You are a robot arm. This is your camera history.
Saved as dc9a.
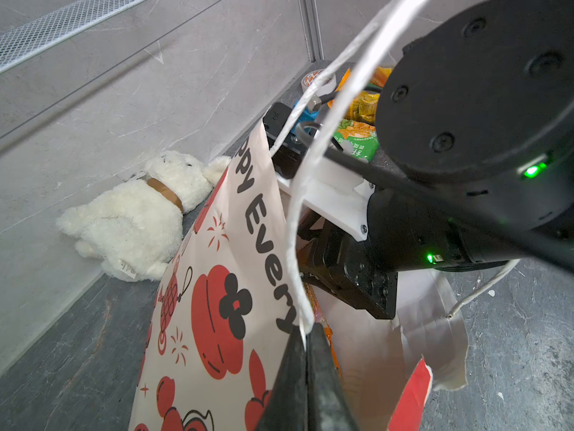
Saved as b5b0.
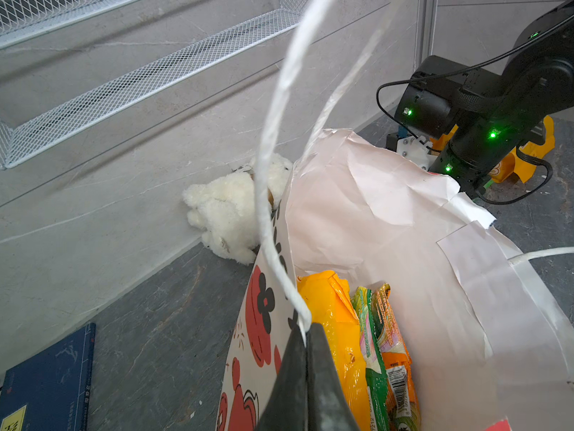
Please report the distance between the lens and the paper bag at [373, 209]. around 219 millimetres
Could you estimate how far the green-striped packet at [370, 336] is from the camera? around 240 millimetres
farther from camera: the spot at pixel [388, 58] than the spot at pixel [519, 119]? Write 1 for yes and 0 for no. 1
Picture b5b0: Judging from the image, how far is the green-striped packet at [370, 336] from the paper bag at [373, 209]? around 121 millimetres
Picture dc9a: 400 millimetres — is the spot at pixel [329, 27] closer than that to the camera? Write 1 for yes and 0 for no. 0
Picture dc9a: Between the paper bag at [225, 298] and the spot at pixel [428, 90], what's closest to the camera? the spot at pixel [428, 90]
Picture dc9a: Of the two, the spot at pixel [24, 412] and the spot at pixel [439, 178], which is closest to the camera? the spot at pixel [439, 178]
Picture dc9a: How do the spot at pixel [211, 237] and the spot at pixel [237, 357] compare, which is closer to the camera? the spot at pixel [237, 357]
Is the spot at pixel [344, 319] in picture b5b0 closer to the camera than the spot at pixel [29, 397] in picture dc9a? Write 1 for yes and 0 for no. 1
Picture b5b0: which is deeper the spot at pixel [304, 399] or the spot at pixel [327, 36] the spot at pixel [327, 36]
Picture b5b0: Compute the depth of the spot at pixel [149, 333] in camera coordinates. around 442 millimetres
